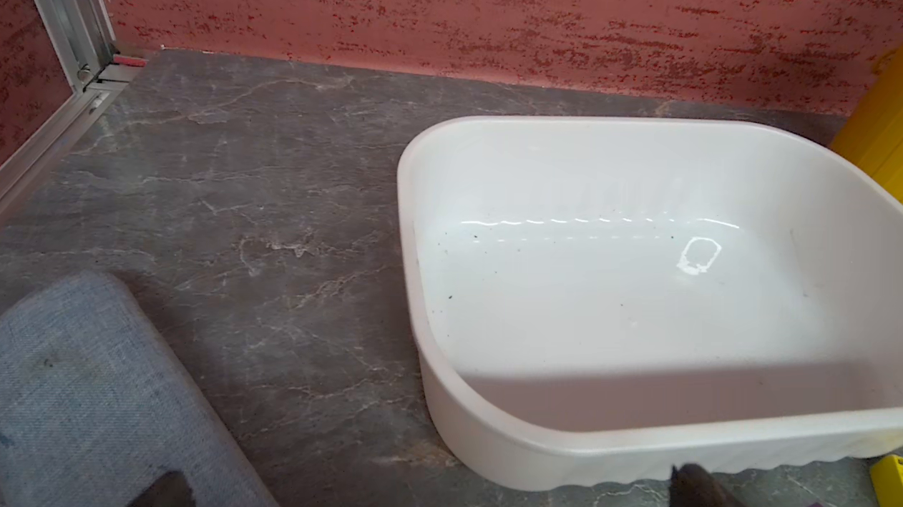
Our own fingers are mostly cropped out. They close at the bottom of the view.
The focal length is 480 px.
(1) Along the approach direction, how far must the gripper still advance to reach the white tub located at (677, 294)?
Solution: 15.4 centimetres
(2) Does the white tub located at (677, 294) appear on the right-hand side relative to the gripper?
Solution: Yes
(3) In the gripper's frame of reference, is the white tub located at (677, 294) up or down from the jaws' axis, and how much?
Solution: Down 6.6 centimetres
